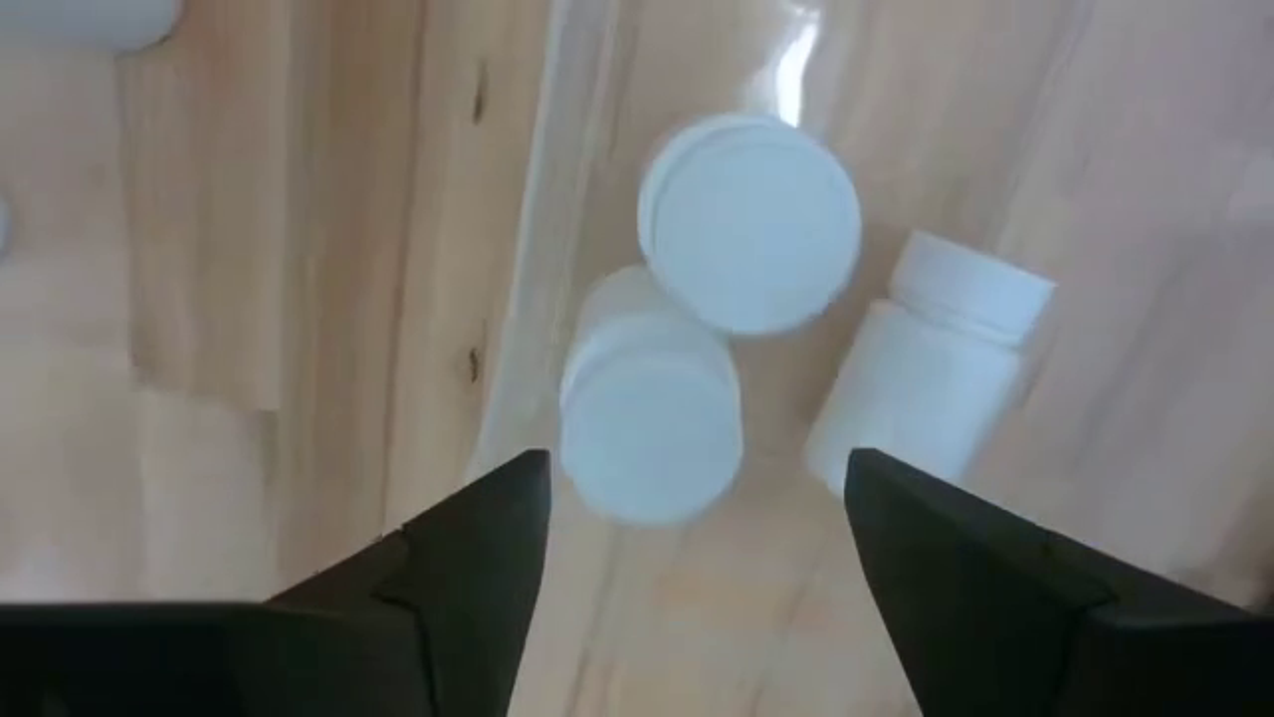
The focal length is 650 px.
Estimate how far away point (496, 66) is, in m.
0.169
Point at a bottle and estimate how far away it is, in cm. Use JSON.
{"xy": [926, 379], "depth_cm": 15.9}
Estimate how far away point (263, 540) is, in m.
0.219
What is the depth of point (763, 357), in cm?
19.9
